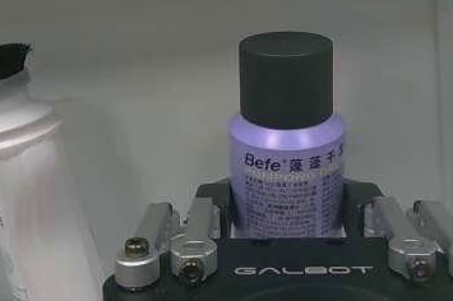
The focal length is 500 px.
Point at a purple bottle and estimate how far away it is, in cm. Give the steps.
Location: (286, 130)
Endpoints: (230, 135), (343, 135)
Size in pixels = 343 - 230 = 113 px
Real size ≈ 4.2 cm
Distance = focal length × real size / size in pixels = 500 × 4.2 / 113 = 18.6 cm
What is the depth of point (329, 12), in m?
0.246
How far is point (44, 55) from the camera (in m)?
0.240
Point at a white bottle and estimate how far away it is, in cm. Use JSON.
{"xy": [10, 148], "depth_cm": 18.7}
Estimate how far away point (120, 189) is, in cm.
26.0
